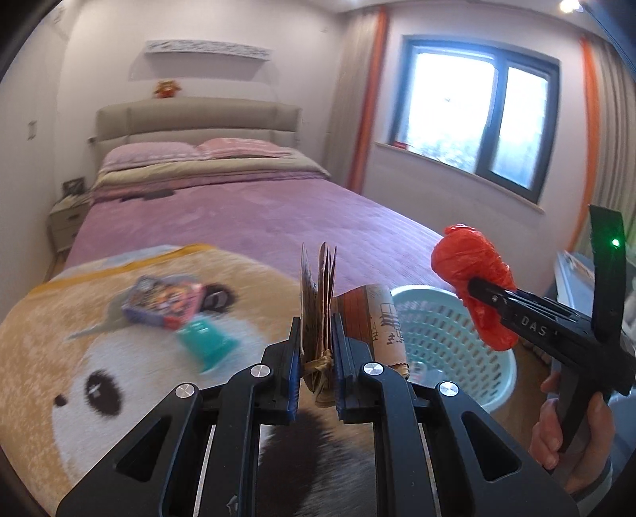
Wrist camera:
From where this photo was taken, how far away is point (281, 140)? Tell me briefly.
Somewhere near 2160 mm.
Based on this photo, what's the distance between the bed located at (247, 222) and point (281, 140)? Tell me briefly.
It's about 1573 mm.
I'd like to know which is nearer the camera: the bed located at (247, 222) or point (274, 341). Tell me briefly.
Point (274, 341) is closer to the camera.
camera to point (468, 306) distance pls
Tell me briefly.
It's roughly 205 mm from the lens.
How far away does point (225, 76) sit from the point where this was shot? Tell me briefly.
The camera is 1632 mm from point (225, 76).
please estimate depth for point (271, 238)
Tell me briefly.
That's 875 mm.
